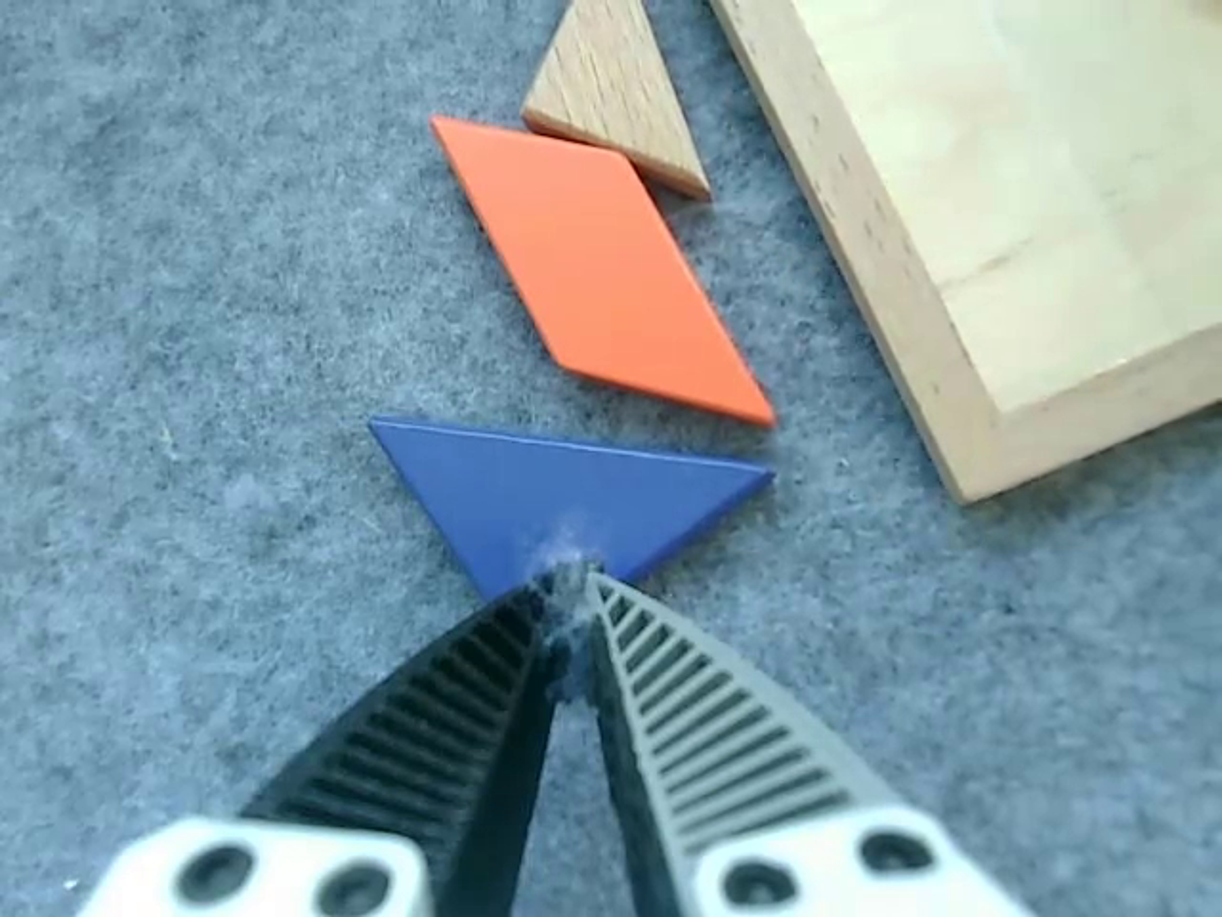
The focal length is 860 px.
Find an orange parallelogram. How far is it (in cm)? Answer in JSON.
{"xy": [608, 287], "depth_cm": 13.5}
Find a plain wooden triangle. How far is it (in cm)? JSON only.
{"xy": [604, 90], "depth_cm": 13.8}
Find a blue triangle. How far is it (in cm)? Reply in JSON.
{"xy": [520, 505], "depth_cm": 13.4}
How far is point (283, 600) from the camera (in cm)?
15.0
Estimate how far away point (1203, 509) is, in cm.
12.3
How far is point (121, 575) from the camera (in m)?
0.158
